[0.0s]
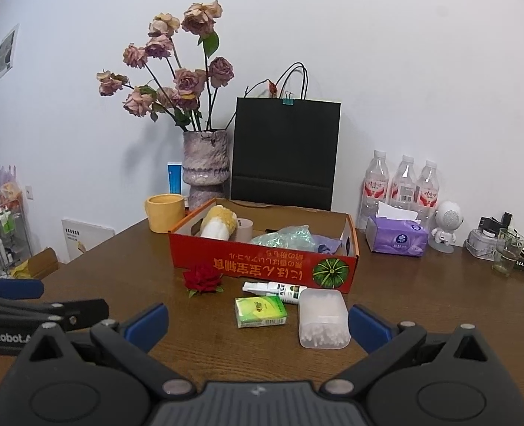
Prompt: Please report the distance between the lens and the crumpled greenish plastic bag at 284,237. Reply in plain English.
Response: Estimated at 515 mm.

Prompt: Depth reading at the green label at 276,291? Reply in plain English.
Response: 398 mm, roughly.

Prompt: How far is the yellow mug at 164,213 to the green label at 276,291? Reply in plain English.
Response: Just about 363 mm.

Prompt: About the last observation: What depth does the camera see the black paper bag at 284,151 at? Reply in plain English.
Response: Roughly 639 mm.

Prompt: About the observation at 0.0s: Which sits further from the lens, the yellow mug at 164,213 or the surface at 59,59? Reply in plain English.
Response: The surface at 59,59 is the farther one.

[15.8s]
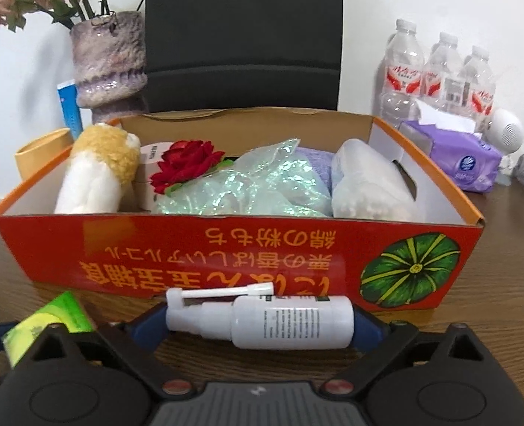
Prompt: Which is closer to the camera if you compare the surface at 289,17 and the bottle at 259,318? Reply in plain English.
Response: That would be the bottle at 259,318.

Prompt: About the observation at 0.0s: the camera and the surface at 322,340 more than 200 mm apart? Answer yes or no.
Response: yes

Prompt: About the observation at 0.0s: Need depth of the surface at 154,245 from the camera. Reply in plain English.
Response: Roughly 574 mm from the viewpoint.

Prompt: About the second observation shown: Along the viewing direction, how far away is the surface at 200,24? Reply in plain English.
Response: Roughly 280 mm.

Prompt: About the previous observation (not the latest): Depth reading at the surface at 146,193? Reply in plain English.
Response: Approximately 944 mm.

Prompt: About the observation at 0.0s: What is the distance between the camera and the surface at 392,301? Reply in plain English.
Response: 413 mm, roughly.

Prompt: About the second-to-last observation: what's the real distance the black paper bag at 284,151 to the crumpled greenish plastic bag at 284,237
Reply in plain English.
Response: My estimate is 228 mm.

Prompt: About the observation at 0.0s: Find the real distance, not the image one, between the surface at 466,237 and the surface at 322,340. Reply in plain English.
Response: Best guess: 656 mm.

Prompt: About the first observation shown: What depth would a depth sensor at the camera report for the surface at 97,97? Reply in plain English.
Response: It's 890 mm away.

